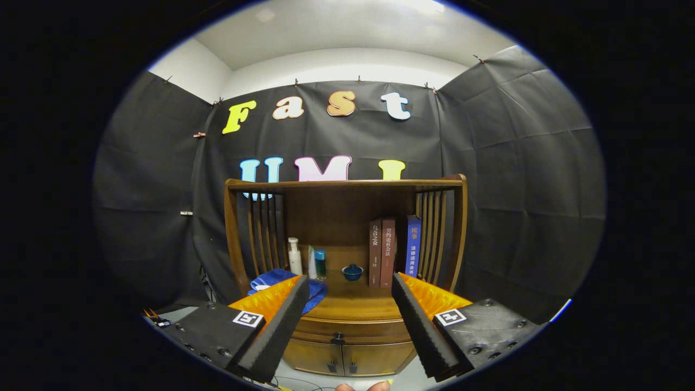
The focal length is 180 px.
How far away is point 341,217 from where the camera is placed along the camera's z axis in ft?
2.23

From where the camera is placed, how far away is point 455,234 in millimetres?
338

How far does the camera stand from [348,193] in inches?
26.67

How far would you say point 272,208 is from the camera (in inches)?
23.19

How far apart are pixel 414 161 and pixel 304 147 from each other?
0.68 meters

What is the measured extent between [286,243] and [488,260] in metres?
0.97

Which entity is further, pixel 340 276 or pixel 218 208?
pixel 218 208

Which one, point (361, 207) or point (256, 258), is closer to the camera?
point (256, 258)

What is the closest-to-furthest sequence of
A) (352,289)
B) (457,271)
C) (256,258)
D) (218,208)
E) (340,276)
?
1. (457,271)
2. (256,258)
3. (352,289)
4. (340,276)
5. (218,208)

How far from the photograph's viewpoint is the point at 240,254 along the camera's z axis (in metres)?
0.38

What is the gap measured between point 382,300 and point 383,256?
0.523ft

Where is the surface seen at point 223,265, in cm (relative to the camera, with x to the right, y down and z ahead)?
(-99.0, 55.3, 102.8)

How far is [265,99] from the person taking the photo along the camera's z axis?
1.03 m

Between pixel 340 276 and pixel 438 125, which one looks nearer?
pixel 340 276

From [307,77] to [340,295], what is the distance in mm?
1660

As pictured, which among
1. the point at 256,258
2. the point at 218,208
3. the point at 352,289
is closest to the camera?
the point at 256,258

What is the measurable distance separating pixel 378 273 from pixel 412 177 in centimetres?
71.5

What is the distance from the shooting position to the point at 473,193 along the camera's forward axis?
814 millimetres

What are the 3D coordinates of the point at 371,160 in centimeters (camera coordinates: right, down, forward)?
(11.7, -28.5, 101.4)

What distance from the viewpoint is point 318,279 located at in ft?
1.90

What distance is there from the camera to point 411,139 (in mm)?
1021

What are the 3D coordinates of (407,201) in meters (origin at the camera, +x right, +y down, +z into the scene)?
(0.216, -0.007, 0.665)

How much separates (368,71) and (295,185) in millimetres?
1452
